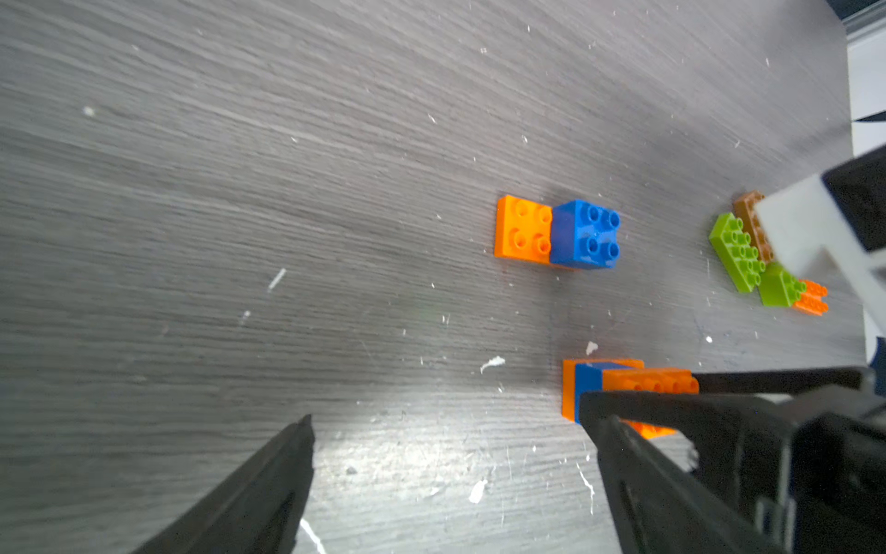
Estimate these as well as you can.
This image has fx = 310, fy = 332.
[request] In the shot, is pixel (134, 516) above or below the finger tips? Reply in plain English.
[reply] In the shot, pixel (134, 516) is below the finger tips.
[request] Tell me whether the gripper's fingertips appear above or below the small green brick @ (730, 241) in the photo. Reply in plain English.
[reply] The gripper's fingertips appear below the small green brick @ (730, 241) in the photo.
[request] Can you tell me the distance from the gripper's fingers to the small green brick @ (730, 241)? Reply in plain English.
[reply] I'd put it at 30.5 cm.
